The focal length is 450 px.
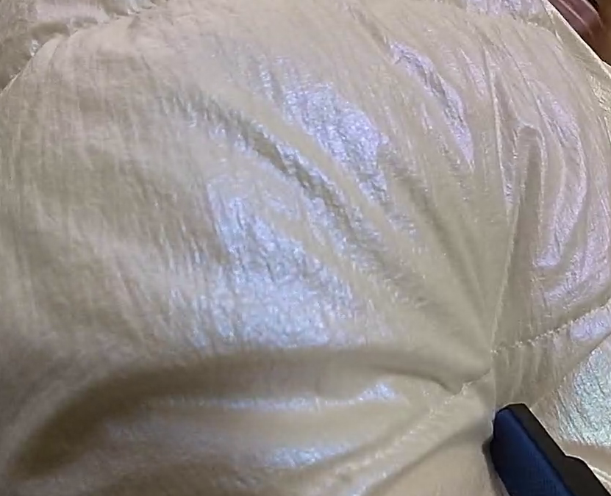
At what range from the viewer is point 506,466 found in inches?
3.50

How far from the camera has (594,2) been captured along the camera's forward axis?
0.971m

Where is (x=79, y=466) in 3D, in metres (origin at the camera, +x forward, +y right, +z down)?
(0.053, -0.032, 0.031)

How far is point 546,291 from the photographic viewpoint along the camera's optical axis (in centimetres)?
9.7

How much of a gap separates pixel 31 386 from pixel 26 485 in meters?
0.017

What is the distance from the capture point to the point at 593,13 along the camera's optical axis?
939mm

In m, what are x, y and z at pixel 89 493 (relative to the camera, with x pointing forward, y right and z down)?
(0.052, -0.031, 0.034)

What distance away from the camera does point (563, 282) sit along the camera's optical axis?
0.100 metres

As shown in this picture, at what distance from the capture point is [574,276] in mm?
102

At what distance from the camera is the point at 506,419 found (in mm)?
91

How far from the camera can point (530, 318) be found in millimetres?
95

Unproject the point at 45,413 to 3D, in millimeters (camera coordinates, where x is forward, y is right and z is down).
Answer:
(53, -36, 23)

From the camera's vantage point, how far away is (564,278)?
0.100 m
